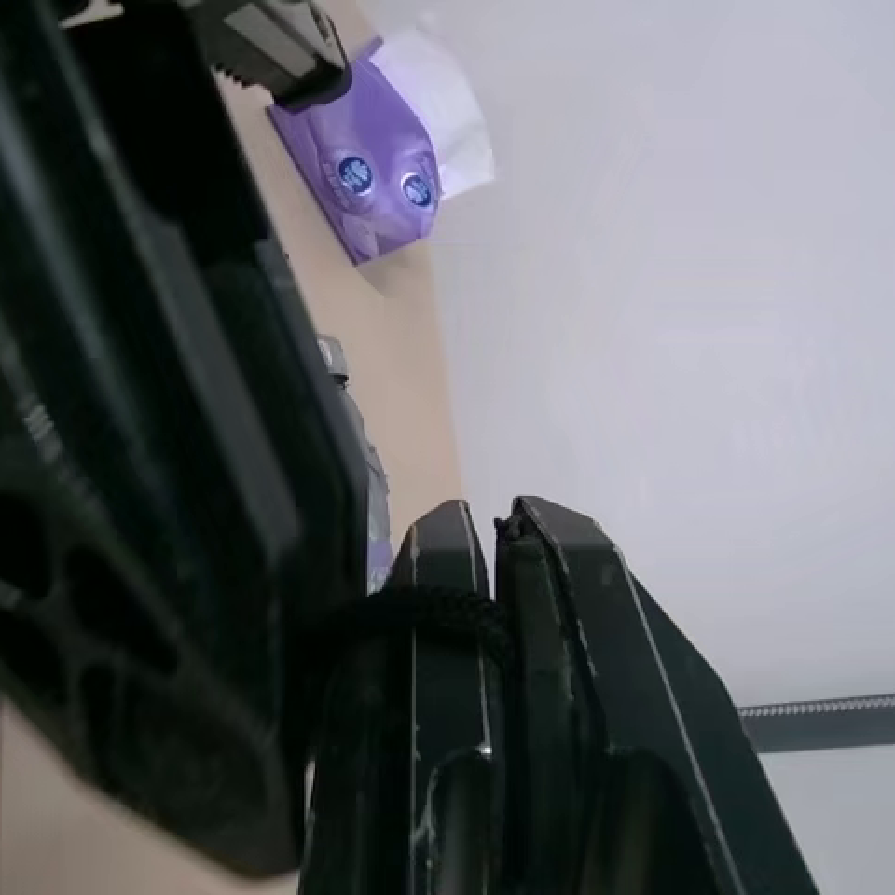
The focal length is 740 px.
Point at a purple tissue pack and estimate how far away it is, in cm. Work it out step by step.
Pixel: (360, 148)
Edge pixels: (309, 187), (423, 126)
Span in the image = √((423 - 309)² + (187 - 126)²) = 129 px
Real span ≈ 8.0 cm
Distance from the camera = focal length × real span / span in the image = 740 × 8.0 / 129 = 45.9 cm
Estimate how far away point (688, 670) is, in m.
0.061
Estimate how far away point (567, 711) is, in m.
0.059
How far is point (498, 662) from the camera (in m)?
0.062
